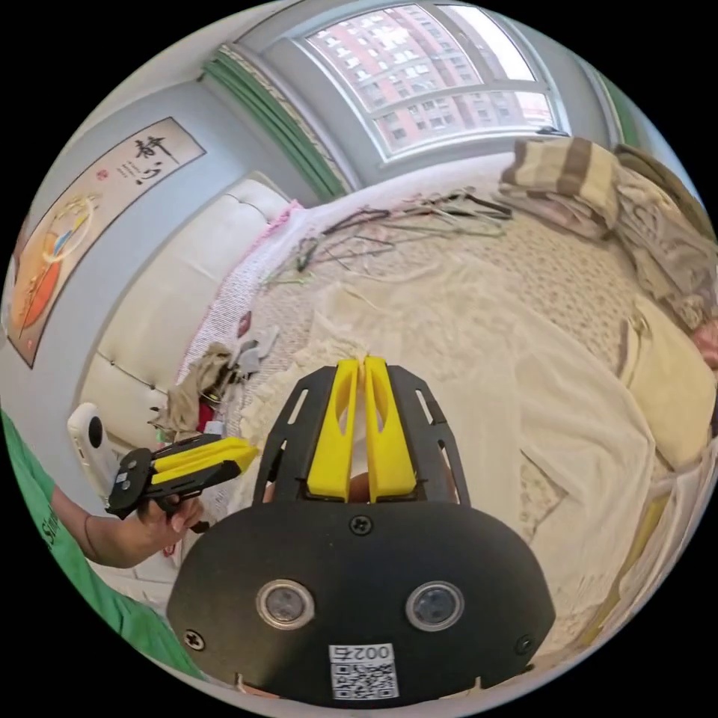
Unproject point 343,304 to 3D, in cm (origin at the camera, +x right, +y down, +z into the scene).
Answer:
(-5.9, -18.8, 65.4)

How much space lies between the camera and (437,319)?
1.459 feet

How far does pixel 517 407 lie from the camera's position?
0.281 meters

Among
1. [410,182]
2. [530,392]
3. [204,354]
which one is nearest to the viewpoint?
[530,392]

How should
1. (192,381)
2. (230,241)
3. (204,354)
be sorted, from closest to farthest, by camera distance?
1. (192,381)
2. (204,354)
3. (230,241)

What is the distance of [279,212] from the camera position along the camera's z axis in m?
1.377

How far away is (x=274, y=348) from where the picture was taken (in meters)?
0.731

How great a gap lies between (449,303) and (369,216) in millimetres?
717

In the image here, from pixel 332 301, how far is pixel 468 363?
1.610 ft

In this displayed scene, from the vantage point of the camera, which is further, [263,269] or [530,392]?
[263,269]

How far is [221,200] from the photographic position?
1083 millimetres

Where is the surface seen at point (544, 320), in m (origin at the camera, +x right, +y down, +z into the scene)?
(0.364, -0.084, 0.318)

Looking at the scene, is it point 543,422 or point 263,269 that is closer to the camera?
point 543,422

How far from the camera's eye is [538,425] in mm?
253

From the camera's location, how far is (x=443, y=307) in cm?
45.4

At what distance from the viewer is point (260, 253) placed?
1243 millimetres

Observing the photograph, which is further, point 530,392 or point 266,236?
point 266,236

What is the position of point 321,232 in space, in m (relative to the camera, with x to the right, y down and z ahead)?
(-0.228, -0.740, 1.051)

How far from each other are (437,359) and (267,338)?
0.666 metres

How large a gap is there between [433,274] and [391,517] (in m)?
0.579

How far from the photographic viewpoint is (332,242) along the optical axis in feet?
3.072

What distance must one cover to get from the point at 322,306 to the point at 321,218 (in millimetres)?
979

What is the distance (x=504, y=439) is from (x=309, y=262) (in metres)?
1.029
